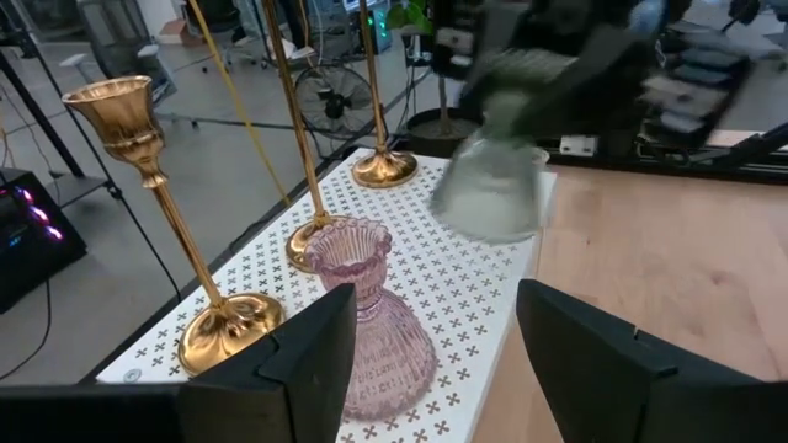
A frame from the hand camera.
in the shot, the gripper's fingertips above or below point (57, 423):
above
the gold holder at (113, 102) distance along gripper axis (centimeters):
6
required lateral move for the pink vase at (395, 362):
left
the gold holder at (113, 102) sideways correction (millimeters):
121 left
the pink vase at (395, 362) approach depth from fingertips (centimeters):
7
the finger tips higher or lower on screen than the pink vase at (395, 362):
higher
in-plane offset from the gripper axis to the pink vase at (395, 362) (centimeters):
1 left, 8 down
